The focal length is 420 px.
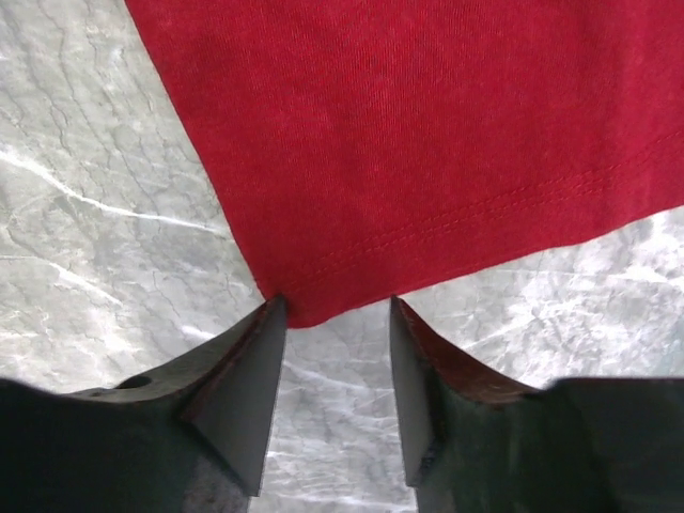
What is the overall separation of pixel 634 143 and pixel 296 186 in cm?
11.2

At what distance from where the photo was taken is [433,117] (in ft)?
0.41

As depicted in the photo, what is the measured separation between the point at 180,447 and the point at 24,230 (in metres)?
0.11

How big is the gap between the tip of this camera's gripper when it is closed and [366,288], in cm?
1.4

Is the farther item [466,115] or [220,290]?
[220,290]

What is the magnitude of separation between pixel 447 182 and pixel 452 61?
1.45 inches

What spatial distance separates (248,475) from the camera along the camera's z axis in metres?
0.10

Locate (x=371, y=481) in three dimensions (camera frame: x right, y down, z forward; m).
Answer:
(0.011, 0.123, 0.225)

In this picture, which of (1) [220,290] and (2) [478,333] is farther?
(2) [478,333]

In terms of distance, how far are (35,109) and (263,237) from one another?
0.07m

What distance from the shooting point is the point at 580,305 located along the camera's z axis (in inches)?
6.93

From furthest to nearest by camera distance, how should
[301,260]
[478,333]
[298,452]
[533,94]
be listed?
[298,452] > [478,333] > [301,260] > [533,94]

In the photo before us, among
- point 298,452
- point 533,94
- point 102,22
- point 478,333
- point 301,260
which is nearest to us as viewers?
point 102,22

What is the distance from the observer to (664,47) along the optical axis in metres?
0.12

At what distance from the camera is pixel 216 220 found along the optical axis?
0.14m

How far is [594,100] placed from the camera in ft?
0.42

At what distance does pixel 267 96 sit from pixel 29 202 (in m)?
0.08

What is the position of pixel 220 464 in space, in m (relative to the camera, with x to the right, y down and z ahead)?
(-0.024, 0.039, 0.078)

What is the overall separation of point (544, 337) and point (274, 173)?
136 millimetres

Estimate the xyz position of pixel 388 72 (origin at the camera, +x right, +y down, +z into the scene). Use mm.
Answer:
(11, -51, 117)

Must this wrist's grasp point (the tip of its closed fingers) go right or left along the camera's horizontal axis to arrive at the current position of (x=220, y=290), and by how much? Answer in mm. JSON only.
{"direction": "left", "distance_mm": 41}

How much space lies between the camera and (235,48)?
0.359 feet

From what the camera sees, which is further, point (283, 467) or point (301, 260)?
point (283, 467)

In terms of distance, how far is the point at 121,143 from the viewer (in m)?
0.12

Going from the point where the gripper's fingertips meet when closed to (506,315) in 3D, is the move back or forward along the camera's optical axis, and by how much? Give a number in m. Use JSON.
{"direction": "forward", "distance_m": 0.024}

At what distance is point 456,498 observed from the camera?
0.06 m

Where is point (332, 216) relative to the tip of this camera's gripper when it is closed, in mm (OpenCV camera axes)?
(-1, -31, -10)
